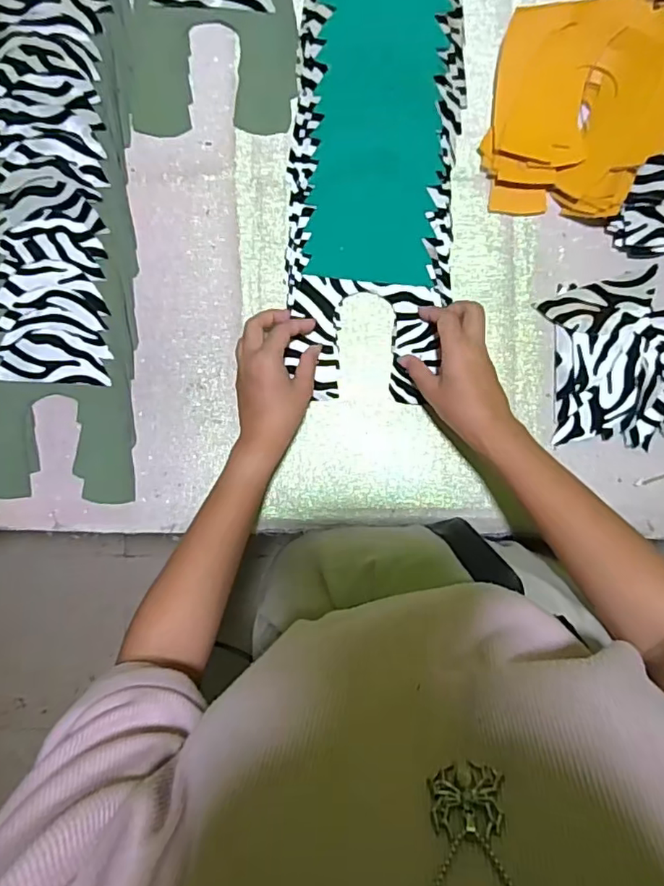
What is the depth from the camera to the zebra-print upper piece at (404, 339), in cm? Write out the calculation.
Edges: (286, 353), (437, 352)
True size across the line of sight ~ 14.3 cm
Size in pixels = sqrt((437 - 286)**2 + (353 - 352)**2) = 151 px
Focal length ~ 560 px
Depth = focal length * true size / size in pixels = 560 * 14.3 / 151 = 53.0 cm
